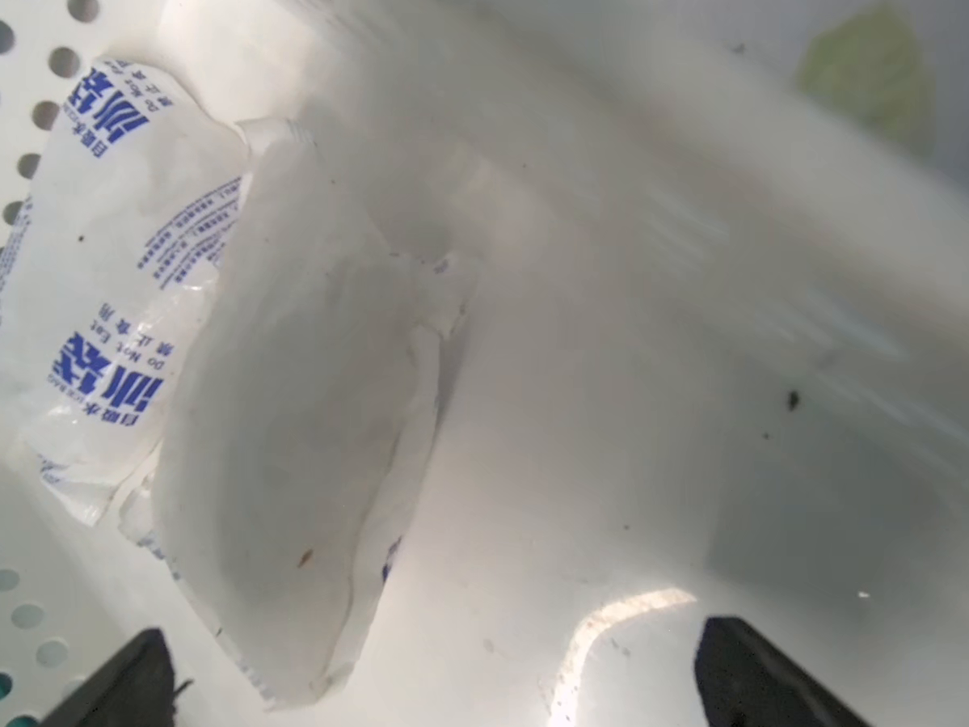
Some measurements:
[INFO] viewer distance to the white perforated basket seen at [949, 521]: 97 millimeters
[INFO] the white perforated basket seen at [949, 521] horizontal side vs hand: right
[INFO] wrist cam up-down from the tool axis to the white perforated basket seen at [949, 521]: 17 millimeters up
